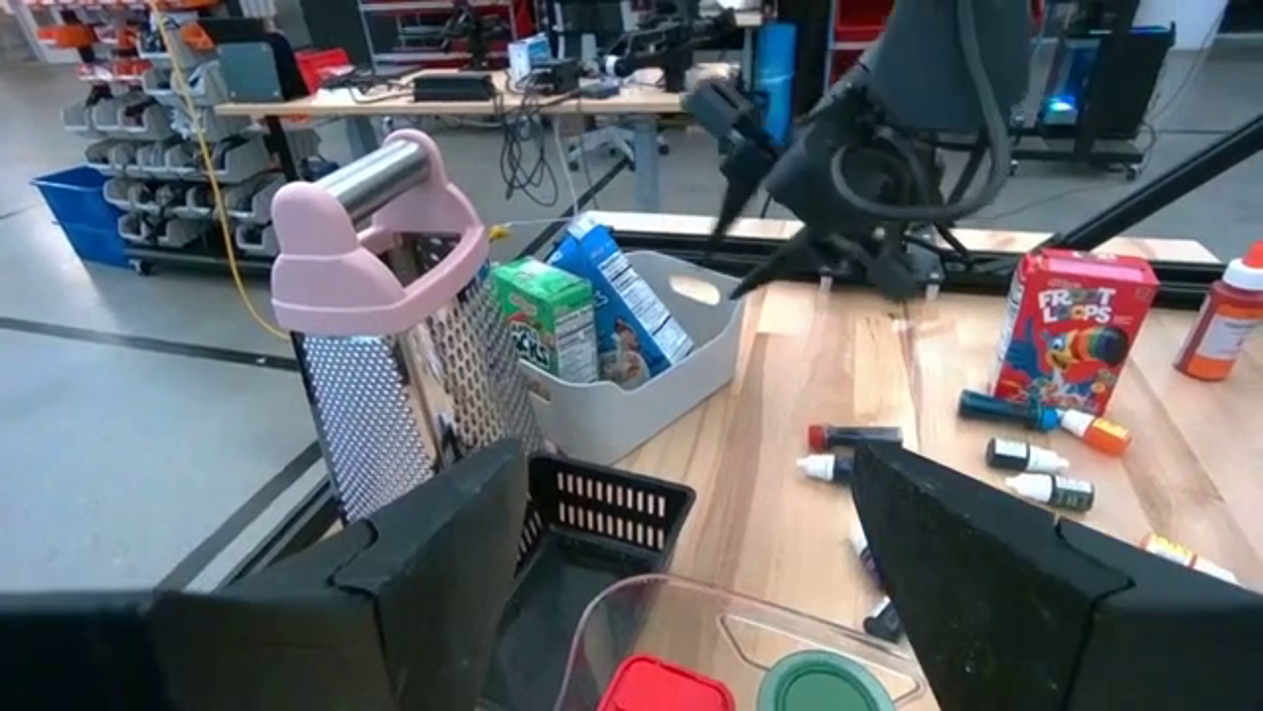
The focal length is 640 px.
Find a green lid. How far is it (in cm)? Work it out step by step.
Position in the image: (814, 682)
Opposite edges: (764, 680), (877, 680)
Apparent span = 877 − 764 = 113 px
Physical span ≈ 3.8 cm
Distance = focal length × physical span ÷ apparent span = 640 × 3.8 ÷ 113 = 21.5 cm
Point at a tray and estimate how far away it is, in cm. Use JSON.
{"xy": [606, 514], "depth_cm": 40.5}
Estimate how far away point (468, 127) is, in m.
4.049
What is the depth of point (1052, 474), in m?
0.431
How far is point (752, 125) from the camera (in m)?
0.374
